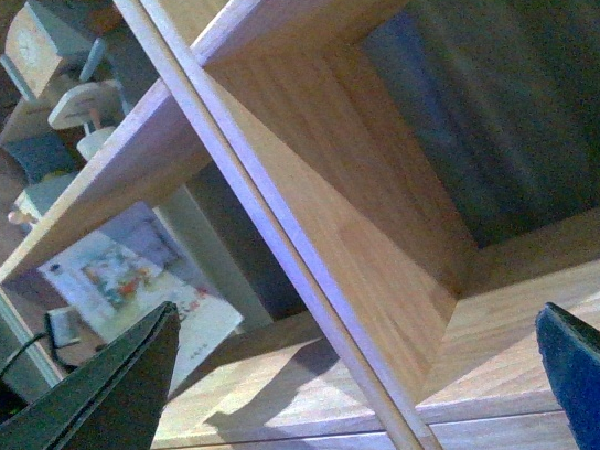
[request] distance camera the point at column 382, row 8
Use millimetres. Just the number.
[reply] 468
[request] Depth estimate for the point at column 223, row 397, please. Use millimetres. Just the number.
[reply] 658
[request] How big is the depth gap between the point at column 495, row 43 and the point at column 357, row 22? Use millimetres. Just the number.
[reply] 115
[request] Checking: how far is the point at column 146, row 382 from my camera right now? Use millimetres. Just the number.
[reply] 85
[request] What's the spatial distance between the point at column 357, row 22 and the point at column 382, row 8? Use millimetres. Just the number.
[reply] 32
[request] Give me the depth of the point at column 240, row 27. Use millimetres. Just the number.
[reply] 305
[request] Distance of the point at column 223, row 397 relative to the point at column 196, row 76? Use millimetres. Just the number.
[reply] 494
